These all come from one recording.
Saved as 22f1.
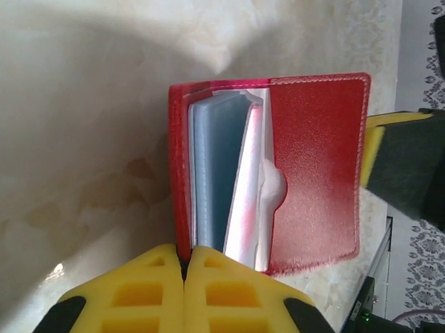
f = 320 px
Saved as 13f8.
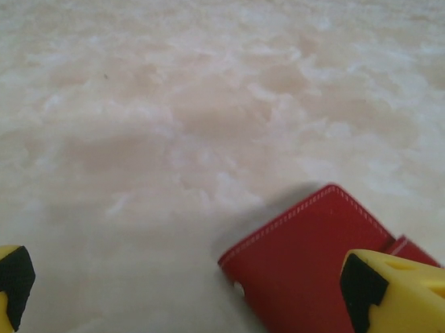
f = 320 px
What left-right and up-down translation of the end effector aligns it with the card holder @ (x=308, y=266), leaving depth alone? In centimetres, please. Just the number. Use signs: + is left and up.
(-5.6, -3.8)
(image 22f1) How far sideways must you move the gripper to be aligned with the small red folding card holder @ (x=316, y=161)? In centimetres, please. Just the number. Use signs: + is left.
-6.3
